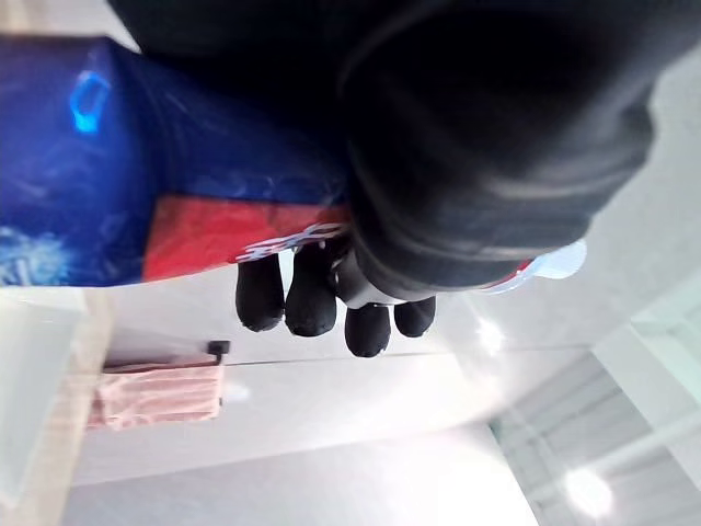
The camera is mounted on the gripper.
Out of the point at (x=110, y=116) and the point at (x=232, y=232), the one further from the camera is the point at (x=232, y=232).
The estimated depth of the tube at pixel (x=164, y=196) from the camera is 2.6 in.
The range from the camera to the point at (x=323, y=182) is 3.2 in.
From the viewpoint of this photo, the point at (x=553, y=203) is 2.6 in away.
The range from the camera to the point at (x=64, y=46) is 1.9 in.
